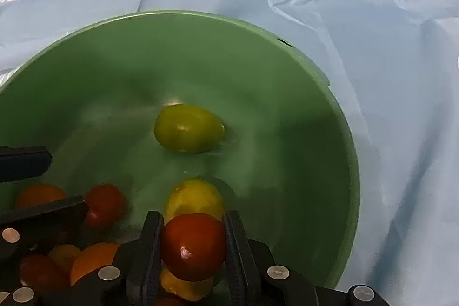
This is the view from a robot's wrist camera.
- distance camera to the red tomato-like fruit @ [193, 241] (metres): 0.103
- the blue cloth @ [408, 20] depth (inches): 11.8
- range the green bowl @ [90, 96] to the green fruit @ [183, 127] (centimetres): 7.7
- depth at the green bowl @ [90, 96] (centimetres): 20.1
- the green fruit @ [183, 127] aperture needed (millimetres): 32
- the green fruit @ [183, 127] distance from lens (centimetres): 18.4
